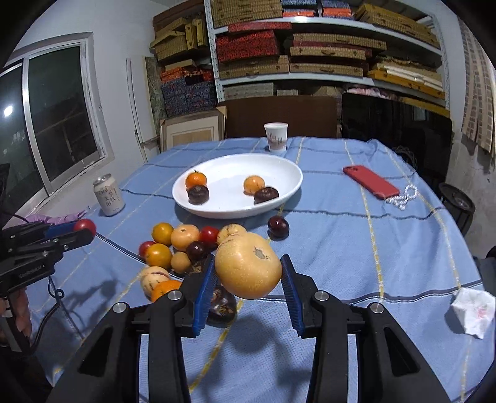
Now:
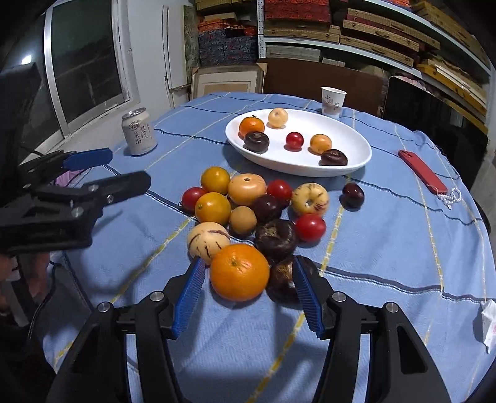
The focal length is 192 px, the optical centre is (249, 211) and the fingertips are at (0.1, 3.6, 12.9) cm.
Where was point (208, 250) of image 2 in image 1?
[152, 287]
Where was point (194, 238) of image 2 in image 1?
[142, 278]
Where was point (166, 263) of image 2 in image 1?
[130, 299]
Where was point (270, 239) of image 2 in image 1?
[195, 275]
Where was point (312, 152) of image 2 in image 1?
[247, 194]
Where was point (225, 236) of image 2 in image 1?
[164, 275]
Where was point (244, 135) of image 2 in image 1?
[188, 190]
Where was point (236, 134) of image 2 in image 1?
[183, 190]
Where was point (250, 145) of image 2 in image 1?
[193, 199]
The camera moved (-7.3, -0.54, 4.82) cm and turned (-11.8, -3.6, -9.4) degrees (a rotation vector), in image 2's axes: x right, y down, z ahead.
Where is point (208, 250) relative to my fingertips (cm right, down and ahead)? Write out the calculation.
Same point in image 1: (152, 287)
Lens distortion: too large to triangulate
Depth by eye ~ 15.6 cm
Right of the camera ~ -3.5 cm
Down from the camera ~ 3.3 cm
Offset = (right, down, depth) - fingertips = (-3.5, 3.3, 15.6) - (0.1, 3.6, 12.9) = (-3.6, -0.3, 2.7) cm
Between the fingers? no
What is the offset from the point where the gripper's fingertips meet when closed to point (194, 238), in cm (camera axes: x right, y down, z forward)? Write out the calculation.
Same point in image 1: (142, 278)
Lens distortion: too large to triangulate
Depth by eye ~ 16.0 cm
Right of the camera = (x - centre x) * depth / focal length = (194 - 249) * 16.0 / 192 = -4.6 cm
Down from the camera = (y - centre y) * depth / focal length = (238 - 211) * 16.0 / 192 = 2.2 cm
Offset = (right, down, depth) - fingertips = (-4.6, 2.2, 16.0) - (0.1, 3.6, 12.9) = (-4.7, -1.4, 3.1) cm
Between the fingers? no
